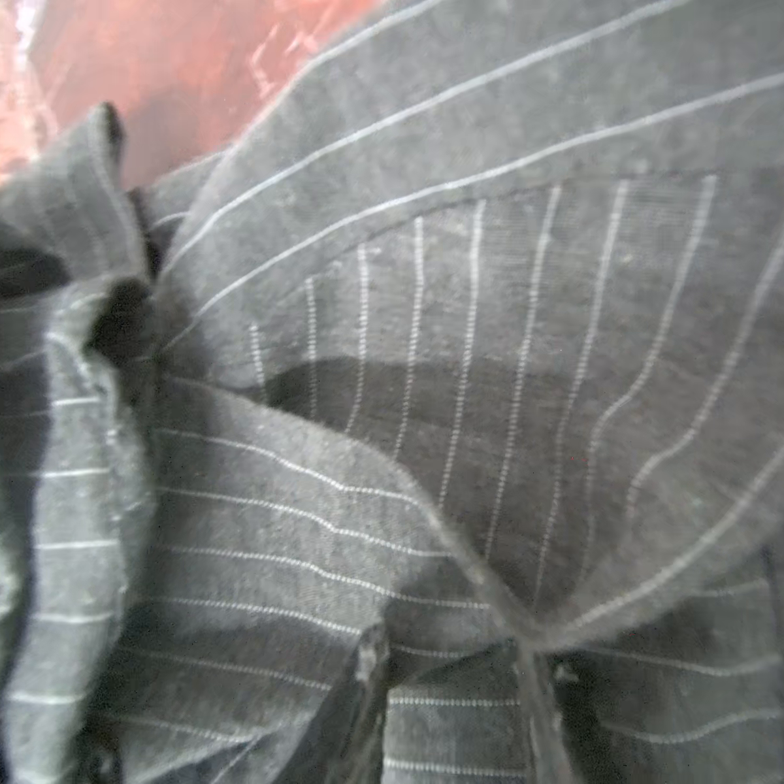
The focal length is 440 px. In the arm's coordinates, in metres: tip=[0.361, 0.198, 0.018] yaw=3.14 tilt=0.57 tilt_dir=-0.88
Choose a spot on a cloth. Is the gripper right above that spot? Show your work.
Cloth: pixel (531, 431)
Spot straight below the gripper: (442, 646)
Offset right in the picture ≈ 0.019 m
Offset up in the picture ≈ 0.044 m
Picture right, in the arm's axes = (cos(yaw), sin(yaw)) = (cos(3.14), sin(3.14)) = (-1.000, 0.002)
Picture up, in the arm's axes = (-sin(yaw), cos(yaw)) = (-0.002, -1.000)
Move = offset right × picture right + offset up × picture up = 0.019 × (-1.000, 0.002) + 0.044 × (-0.002, -1.000) = (-0.019, -0.044) m
Target = tip + move = (0.361, 0.198) + (-0.019, -0.044) = (0.342, 0.154) m
Length of the move = √((-0.019)² + (-0.044)²) = 0.048 m
Lined up (within 0.02 m)? 0.048 ≥ 0.02, so no
